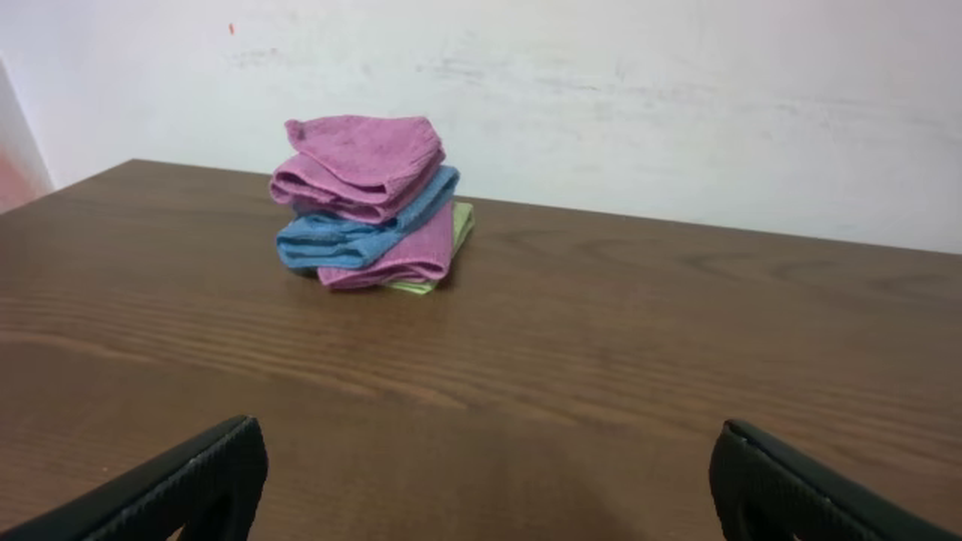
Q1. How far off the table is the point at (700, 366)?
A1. 0 mm

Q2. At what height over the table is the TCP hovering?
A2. 168 mm

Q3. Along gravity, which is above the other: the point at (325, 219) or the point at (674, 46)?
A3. The point at (674, 46)

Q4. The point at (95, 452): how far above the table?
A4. 0 mm

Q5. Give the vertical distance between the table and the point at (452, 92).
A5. 118 mm

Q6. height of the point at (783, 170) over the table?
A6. 69 mm

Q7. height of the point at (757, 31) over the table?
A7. 215 mm

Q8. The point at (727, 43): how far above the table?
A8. 201 mm

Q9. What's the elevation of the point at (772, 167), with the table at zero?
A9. 72 mm

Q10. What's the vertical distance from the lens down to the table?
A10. 246 mm

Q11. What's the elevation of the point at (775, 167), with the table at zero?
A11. 73 mm

